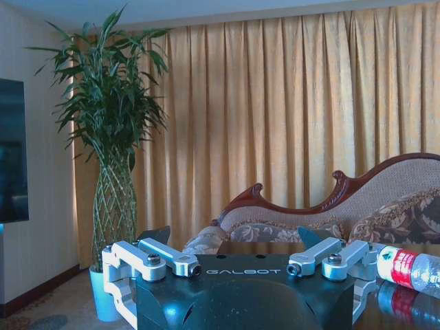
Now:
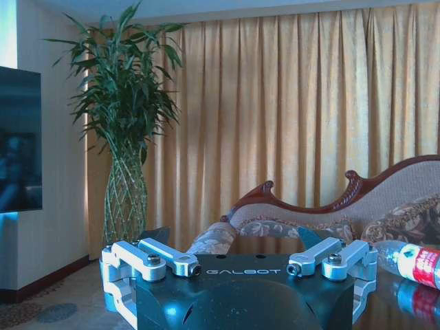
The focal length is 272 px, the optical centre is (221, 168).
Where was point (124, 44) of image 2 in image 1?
[109, 50]
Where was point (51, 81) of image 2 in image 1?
[35, 89]
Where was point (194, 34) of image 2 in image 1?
[179, 39]
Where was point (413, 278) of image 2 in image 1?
[392, 280]
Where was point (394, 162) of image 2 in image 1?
[380, 161]
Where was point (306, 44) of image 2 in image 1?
[290, 47]
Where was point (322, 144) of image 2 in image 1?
[310, 145]
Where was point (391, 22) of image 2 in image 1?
[372, 24]
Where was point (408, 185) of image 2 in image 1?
[394, 183]
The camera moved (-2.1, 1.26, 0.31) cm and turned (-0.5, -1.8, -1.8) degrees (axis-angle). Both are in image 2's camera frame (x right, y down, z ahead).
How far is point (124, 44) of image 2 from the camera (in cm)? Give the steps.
Same point in image 1: (109, 50)
Lens distortion: small
With the camera's turn undone = (109, 50) rotated by (0.5, 1.8, 1.8) degrees = (122, 45)
Shift in x = 122 - 124 = -2 px, too small to triangulate
Depth ≈ 197.0 cm
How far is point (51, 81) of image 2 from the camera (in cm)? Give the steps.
Same point in image 1: (35, 89)
Lens distortion: small
With the camera's turn undone = (35, 89) rotated by (0.5, 1.8, 1.8) degrees = (49, 82)
Shift in x = 49 - 51 = -2 px, too small to triangulate
Depth ≈ 227.1 cm
